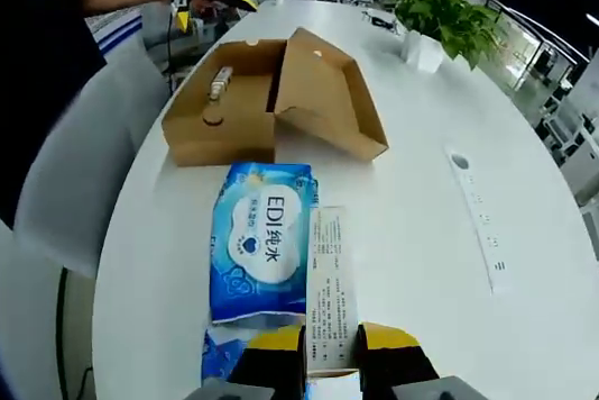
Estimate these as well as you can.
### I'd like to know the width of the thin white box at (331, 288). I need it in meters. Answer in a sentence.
The true width of the thin white box at (331, 288) is 0.026 meters.

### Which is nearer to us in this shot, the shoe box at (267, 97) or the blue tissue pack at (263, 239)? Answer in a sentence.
Of the shoe box at (267, 97) and the blue tissue pack at (263, 239), nearest the camera position is the blue tissue pack.

